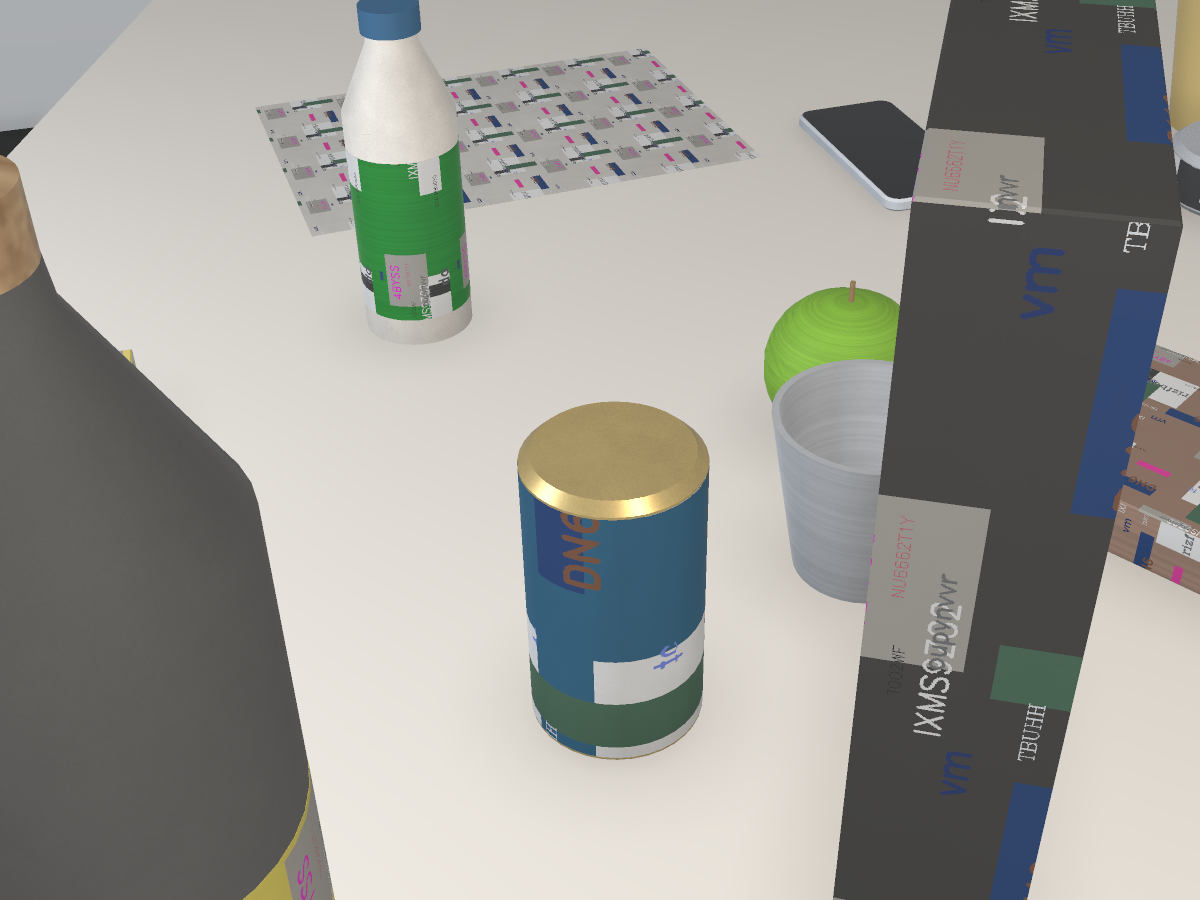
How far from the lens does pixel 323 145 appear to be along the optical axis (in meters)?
1.012

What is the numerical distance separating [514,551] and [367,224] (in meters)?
0.209

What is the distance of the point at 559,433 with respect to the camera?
1.711 ft

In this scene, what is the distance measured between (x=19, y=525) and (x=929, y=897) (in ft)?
0.861

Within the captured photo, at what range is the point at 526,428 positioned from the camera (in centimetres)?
73.8

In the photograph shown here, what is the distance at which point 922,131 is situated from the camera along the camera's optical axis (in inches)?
39.08

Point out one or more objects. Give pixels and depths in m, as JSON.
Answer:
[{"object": "can", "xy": [615, 576], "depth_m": 0.504}, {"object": "phone", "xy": [871, 147], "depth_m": 0.974}]

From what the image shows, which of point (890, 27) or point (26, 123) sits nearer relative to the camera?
point (890, 27)

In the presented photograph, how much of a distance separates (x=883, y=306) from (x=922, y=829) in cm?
34.4

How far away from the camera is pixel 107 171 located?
38.80 inches

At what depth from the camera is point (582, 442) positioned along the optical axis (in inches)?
20.35

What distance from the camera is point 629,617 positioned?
51.5 cm

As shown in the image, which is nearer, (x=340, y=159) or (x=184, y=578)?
(x=184, y=578)

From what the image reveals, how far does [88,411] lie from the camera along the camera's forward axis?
27.1 cm

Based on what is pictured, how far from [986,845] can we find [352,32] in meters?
0.951

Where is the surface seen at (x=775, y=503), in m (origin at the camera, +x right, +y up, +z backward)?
(0.080, -0.024, -0.685)

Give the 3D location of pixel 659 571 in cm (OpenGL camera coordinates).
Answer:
(2.0, -4.1, -50.7)

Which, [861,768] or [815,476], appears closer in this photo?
[861,768]
